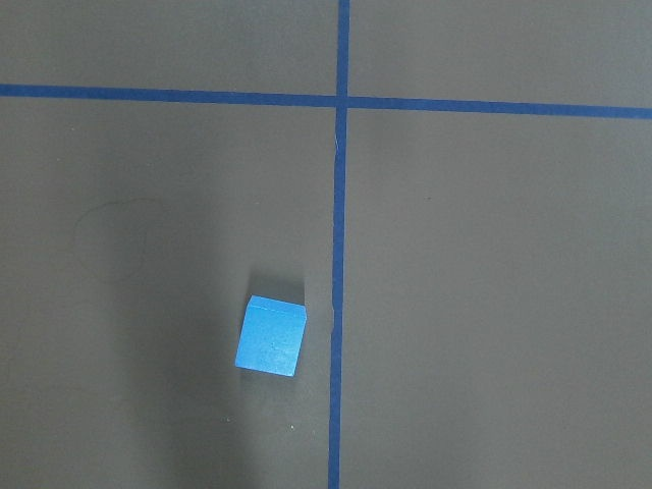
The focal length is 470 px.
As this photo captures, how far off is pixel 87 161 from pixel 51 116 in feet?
0.15

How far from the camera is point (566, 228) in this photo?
439 millimetres

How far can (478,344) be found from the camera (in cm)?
43.9

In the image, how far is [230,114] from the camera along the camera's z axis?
1.346ft

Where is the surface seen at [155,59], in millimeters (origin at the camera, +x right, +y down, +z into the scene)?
(-146, -157, 402)

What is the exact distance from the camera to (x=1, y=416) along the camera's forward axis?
16.06 inches

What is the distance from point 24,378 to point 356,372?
0.29 m

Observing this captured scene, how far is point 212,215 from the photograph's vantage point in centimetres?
41.4

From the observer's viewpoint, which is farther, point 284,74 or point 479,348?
point 479,348

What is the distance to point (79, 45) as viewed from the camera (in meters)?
0.40

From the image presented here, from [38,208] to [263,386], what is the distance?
249mm

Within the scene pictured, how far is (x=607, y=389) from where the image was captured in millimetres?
450

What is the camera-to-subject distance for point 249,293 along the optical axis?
42.0 centimetres

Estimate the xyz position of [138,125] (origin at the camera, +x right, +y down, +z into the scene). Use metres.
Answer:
(-0.162, -0.101, 0.405)

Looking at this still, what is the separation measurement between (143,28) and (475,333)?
40.0 cm

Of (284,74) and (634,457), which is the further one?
(634,457)

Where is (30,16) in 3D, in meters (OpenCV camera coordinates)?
(-0.249, -0.190, 0.393)

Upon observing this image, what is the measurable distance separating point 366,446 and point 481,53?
0.37 m

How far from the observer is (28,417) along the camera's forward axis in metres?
0.41

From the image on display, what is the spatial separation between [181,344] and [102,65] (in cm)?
25.0
